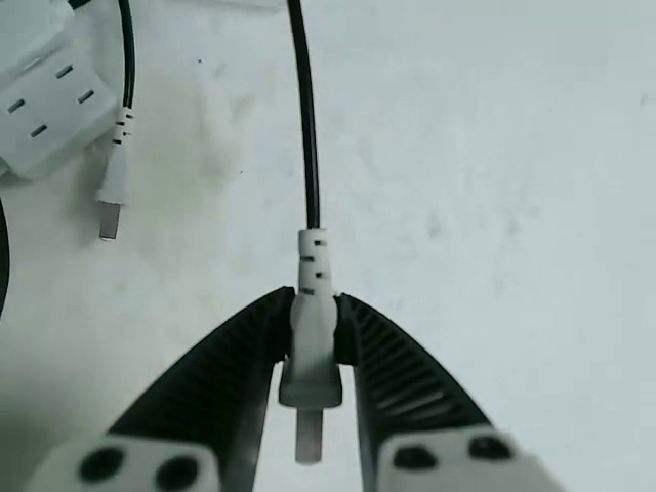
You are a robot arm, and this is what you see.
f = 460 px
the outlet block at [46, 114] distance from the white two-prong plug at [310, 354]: 5.7 inches
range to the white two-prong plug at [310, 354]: 4.7 inches
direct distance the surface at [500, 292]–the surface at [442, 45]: 5.2 inches
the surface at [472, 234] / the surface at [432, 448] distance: 6.8 inches
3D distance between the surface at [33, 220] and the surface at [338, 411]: 6.1 inches
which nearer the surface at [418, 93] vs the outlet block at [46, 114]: the outlet block at [46, 114]
